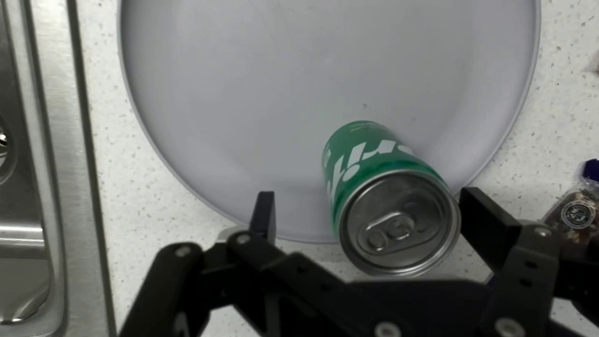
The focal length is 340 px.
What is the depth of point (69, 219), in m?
0.26
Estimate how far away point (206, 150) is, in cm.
24.6
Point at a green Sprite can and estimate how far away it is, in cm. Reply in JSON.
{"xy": [394, 205], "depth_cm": 15.8}
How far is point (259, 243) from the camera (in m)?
0.11
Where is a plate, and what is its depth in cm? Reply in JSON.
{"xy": [254, 73], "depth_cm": 23.5}
